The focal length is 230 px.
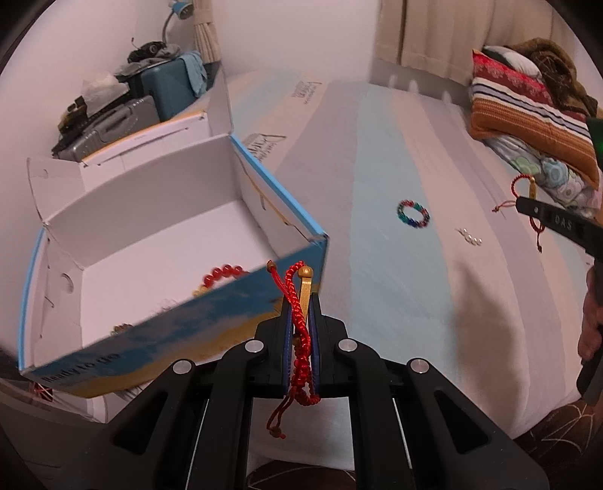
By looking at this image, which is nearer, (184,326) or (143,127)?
(184,326)

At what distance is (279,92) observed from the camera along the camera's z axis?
2.642 ft

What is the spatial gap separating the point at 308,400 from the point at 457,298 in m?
0.259

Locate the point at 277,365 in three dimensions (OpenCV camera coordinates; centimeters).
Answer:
(-0.8, 4.0, 7.2)

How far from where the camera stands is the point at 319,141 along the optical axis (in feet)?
1.721

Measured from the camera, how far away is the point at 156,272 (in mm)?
278

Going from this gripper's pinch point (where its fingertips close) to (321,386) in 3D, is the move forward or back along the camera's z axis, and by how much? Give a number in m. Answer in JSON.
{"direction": "back", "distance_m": 0.066}

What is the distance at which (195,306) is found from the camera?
0.455ft

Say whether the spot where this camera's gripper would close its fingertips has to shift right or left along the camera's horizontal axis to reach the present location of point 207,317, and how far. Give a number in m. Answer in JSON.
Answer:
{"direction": "left", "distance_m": 0.068}

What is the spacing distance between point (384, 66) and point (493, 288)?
1133 millimetres

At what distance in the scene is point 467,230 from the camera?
339 mm

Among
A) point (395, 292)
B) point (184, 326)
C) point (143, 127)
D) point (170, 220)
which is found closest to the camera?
point (184, 326)

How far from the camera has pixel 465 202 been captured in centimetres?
39.6

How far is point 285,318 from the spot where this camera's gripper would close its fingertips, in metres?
0.032

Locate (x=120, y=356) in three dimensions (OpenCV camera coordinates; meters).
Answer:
(-0.143, 0.086, 0.128)

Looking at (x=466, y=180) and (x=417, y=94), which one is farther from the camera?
(x=417, y=94)

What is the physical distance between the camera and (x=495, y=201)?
393mm

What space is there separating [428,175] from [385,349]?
1.369 ft

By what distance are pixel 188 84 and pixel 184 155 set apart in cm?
90.8

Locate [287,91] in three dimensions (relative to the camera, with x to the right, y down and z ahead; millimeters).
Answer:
(-50, -662, 816)

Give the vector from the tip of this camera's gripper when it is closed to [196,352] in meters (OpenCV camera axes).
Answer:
(-0.097, 0.063, 0.056)

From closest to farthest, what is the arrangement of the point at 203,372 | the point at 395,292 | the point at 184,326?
1. the point at 203,372
2. the point at 184,326
3. the point at 395,292

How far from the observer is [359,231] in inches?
12.86

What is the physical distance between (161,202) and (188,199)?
1.68 inches

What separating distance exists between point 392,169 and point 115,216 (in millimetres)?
522

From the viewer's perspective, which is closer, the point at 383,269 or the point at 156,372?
the point at 156,372

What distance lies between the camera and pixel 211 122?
0.431 metres
